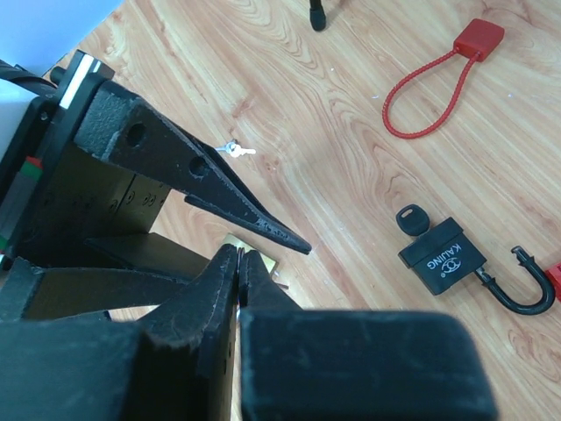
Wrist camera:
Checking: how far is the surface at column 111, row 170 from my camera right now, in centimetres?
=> 13.2 cm.
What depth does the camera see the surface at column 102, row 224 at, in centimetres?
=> 14.3 cm.
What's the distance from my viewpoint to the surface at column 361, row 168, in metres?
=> 0.403 m.
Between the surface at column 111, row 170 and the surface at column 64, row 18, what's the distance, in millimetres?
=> 663 mm.
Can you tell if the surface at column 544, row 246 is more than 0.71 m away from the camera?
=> No.
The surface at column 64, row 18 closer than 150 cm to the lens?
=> Yes.
